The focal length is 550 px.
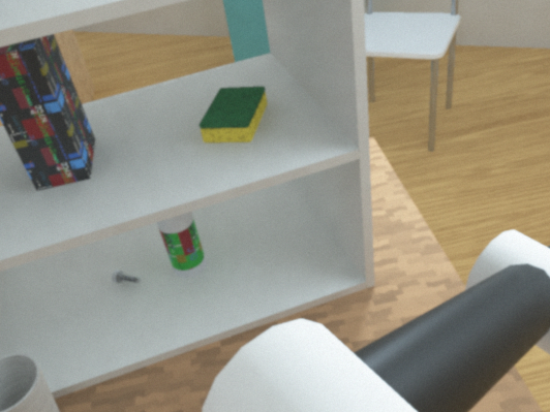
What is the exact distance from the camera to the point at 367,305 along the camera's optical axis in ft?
2.379

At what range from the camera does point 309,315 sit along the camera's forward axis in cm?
72.5

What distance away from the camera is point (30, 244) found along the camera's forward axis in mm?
558

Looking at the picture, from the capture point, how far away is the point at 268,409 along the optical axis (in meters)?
0.212

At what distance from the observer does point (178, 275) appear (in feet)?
2.617

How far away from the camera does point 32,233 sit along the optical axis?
22.50 inches

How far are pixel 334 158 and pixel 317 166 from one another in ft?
0.067

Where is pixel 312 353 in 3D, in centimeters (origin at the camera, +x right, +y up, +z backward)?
(1.6, -6.1, -22.8)

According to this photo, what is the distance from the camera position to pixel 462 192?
2.170 m

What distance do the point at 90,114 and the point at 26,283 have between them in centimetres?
28.1

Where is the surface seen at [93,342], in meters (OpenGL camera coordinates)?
(-0.240, -0.180, -0.723)

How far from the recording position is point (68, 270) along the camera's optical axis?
84.4 cm

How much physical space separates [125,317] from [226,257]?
0.548ft

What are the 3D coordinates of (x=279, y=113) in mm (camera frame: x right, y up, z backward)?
(6, 119, -700)

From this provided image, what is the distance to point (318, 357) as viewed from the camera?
226mm

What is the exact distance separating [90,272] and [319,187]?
14.63 inches
